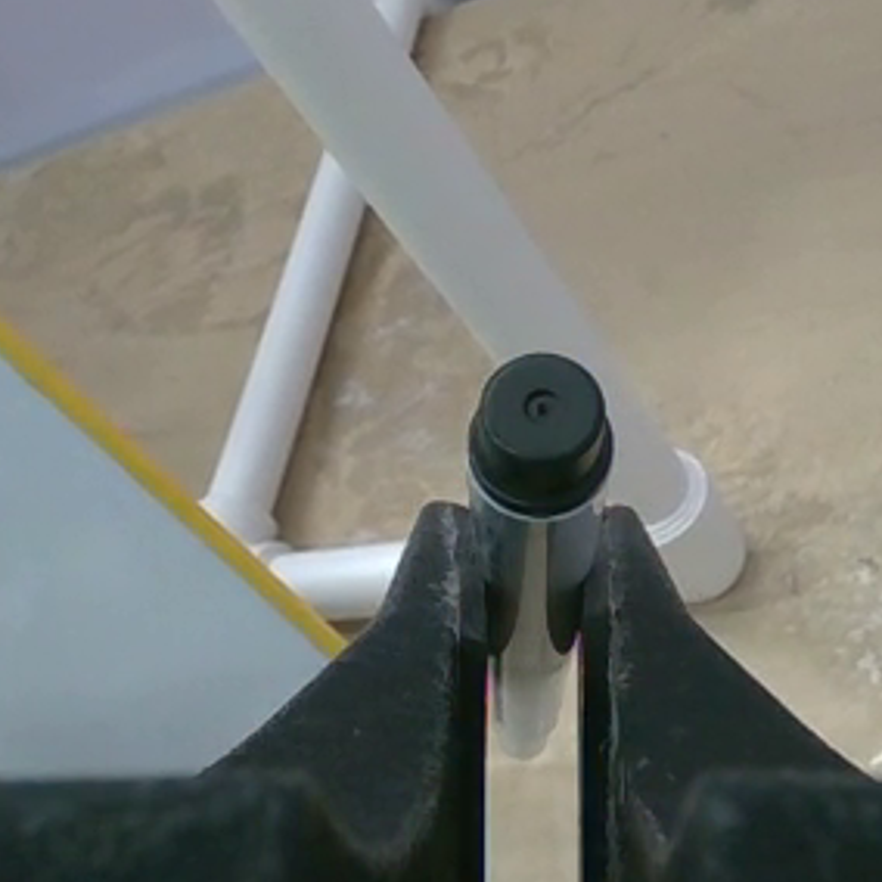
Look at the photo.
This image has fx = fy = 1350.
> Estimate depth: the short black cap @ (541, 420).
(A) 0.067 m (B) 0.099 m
B
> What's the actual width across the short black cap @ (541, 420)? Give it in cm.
1.0 cm
